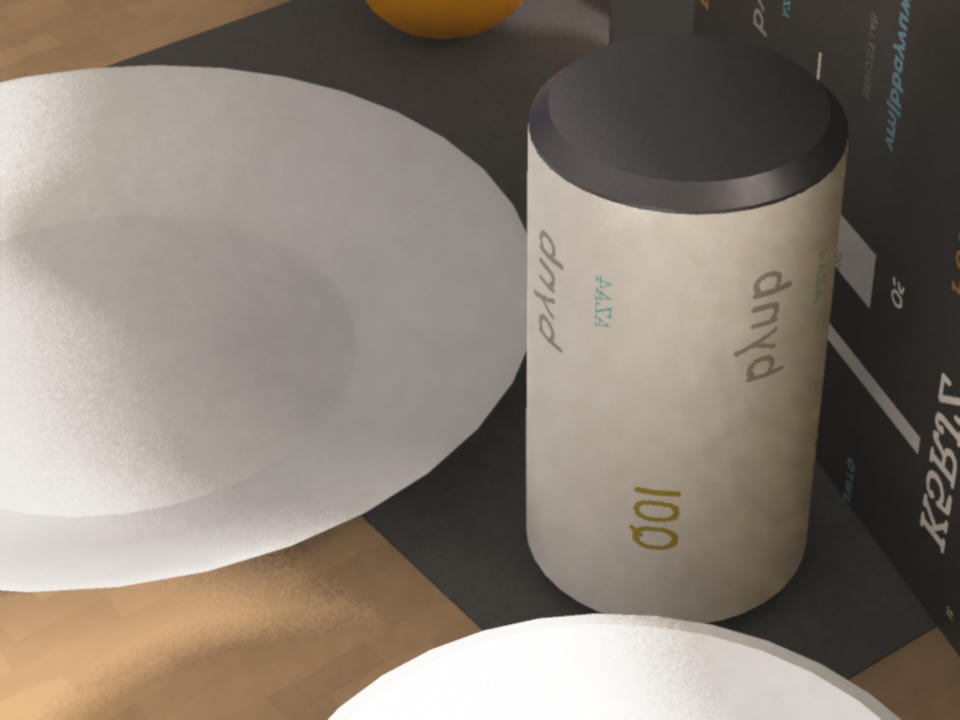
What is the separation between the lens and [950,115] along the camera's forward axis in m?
0.464

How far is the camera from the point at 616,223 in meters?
0.455

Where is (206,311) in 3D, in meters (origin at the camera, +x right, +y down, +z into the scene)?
(-0.073, -0.013, 0.615)

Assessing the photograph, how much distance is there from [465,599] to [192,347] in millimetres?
117

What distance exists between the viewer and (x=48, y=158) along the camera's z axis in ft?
2.163

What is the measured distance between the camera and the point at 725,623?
525mm

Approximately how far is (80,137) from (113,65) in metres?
0.068

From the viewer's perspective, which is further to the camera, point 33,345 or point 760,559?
point 33,345

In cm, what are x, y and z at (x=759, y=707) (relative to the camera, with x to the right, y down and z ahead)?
(5.5, 6.9, 45.3)

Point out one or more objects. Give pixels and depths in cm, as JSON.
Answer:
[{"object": "can", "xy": [678, 322], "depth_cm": 46.5}]

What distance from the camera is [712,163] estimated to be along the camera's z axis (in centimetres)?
45.4

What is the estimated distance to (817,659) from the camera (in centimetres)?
51.5

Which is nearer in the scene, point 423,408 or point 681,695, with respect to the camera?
point 681,695

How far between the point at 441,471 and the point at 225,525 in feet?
0.201

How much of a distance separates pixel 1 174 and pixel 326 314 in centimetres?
11.2

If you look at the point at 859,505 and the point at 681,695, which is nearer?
the point at 681,695

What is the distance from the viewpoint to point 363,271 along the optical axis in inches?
24.54

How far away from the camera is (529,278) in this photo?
0.493 m
